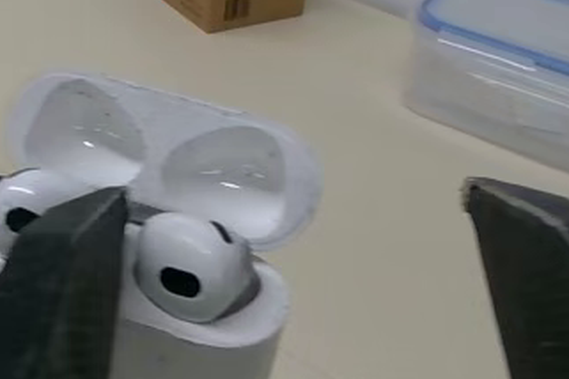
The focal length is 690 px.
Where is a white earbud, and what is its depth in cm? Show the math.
Location: (194, 266)
Edge pixels: (135, 267), (252, 267)
Apparent size = 252 - 135 = 117 px
True size ~ 1.6 cm
Depth = focal length * true size / apparent size = 690 * 1.6 / 117 = 9.4 cm
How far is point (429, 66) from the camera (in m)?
0.481
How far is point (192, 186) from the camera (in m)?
0.105
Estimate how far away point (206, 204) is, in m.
0.104
